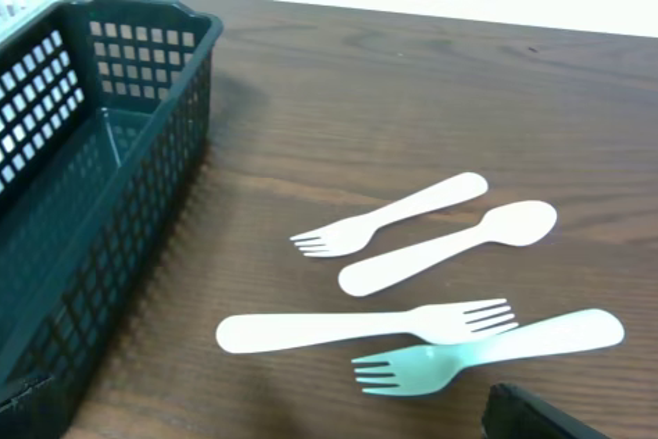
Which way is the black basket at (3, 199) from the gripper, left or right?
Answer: Left.
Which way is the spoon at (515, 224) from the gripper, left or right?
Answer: Right.
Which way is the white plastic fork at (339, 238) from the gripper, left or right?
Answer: Right.
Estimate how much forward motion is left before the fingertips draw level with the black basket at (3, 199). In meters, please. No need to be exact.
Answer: 0.20 meters.
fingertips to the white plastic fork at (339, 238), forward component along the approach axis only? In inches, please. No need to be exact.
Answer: 8 inches.
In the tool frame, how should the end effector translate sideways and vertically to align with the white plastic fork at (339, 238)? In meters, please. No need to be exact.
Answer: Right: 0.04 meters, then down: 0.05 meters.
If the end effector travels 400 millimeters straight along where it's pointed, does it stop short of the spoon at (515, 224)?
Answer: Nope.
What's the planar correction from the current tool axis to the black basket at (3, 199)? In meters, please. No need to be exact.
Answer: Left: 0.17 meters, then down: 0.02 meters.
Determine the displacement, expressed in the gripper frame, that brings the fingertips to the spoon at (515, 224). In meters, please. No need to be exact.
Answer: Right: 0.17 meters, then down: 0.04 meters, then forward: 0.22 meters.
